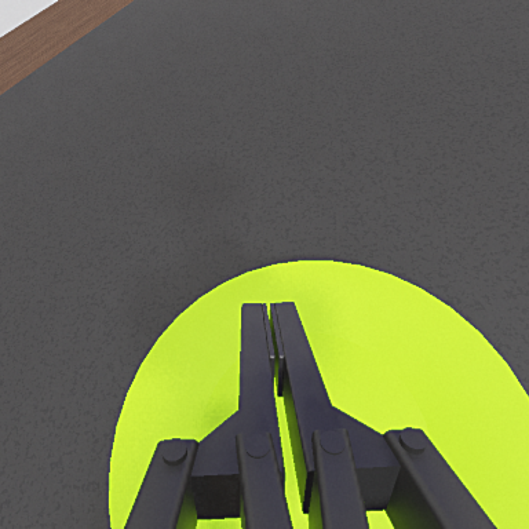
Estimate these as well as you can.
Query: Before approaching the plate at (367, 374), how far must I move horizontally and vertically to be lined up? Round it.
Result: 7 cm right, then 9 cm down
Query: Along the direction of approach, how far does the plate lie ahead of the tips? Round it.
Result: approx. 6 cm
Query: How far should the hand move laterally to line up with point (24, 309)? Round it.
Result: 19 cm left
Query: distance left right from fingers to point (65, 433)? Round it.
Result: 13 cm left
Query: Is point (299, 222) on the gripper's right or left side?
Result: right
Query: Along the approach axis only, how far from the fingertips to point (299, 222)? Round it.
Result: approx. 19 cm
